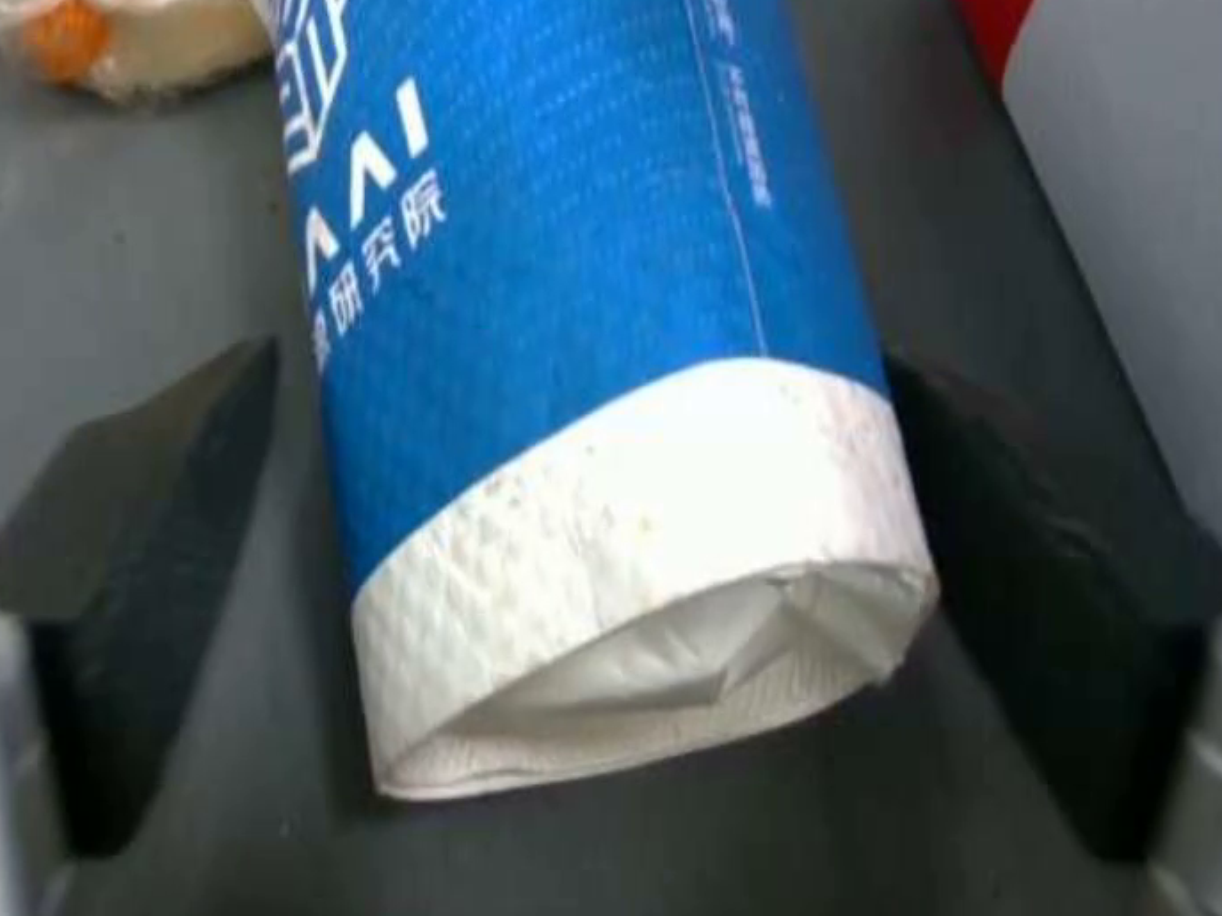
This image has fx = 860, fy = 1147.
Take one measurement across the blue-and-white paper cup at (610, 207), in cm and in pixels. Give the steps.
True span ≈ 6.4 cm
Opposite edges: (301, 259), (827, 171)
Span in the image = √((827 - 301)² + (259 - 171)²) = 533 px
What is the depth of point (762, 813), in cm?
11.1
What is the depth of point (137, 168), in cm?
17.9
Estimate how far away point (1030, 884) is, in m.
0.11
